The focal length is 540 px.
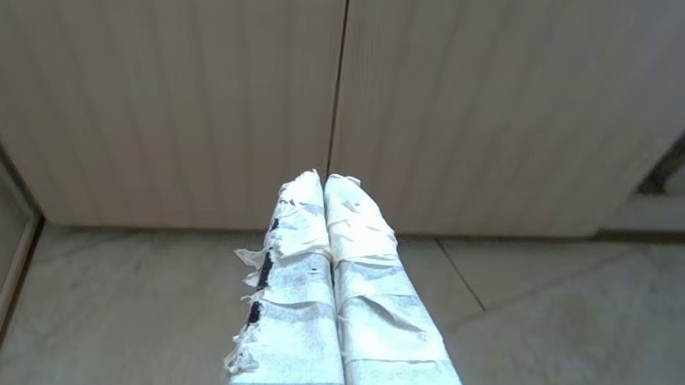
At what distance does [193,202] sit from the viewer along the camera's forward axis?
2.560ft

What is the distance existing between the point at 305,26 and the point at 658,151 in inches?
19.26

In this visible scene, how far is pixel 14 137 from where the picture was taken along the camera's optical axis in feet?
2.15

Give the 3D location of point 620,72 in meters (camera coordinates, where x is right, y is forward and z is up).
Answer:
(0.298, 0.630, 0.128)

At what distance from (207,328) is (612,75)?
24.15 inches

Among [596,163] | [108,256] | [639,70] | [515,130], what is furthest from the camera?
[108,256]

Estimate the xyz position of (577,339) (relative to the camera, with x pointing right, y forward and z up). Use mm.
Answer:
(350, 842, -223)

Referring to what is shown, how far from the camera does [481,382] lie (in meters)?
0.78

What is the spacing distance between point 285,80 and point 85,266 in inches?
18.94

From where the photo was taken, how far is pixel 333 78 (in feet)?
2.00

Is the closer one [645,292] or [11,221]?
[11,221]

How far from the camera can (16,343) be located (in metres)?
0.73

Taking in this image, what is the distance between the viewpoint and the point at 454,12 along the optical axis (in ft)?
1.82

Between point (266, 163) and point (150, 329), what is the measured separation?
1.018 feet

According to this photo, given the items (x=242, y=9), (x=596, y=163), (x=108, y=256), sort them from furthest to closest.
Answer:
(x=108, y=256)
(x=596, y=163)
(x=242, y=9)

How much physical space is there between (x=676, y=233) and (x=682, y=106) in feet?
1.27

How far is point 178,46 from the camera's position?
56.2cm

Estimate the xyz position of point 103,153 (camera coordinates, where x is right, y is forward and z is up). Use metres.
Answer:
(-0.316, 0.687, 0.052)

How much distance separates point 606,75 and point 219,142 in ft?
1.47

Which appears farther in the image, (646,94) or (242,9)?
(646,94)

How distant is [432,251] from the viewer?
3.009 feet

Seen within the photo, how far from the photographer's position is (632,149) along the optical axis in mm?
733

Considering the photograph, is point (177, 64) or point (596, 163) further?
point (596, 163)
